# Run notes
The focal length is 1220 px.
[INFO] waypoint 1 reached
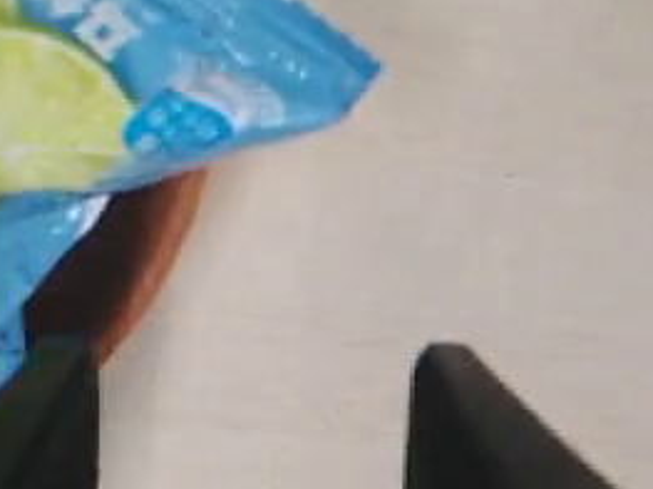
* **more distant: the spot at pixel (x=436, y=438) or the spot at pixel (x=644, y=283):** spot at pixel (x=644, y=283)
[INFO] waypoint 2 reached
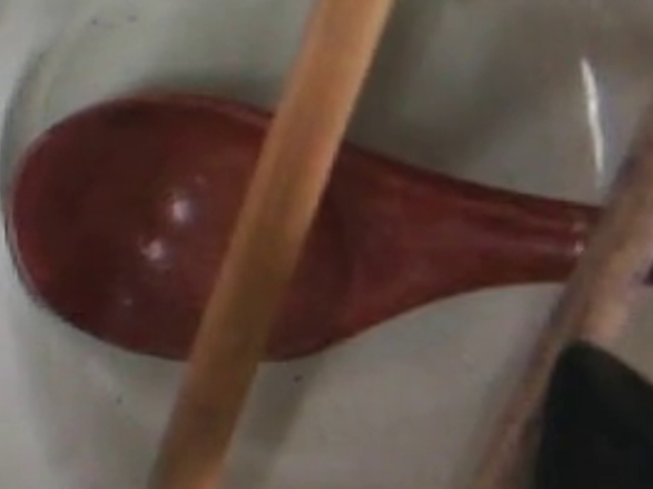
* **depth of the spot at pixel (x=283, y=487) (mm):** 186
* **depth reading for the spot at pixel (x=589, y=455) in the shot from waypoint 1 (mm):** 198
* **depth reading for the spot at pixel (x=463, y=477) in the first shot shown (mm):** 100
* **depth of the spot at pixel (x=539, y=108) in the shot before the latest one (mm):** 179
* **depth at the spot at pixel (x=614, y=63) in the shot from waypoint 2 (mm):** 167
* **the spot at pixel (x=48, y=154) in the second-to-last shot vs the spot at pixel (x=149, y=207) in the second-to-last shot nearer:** spot at pixel (x=48, y=154) in the second-to-last shot
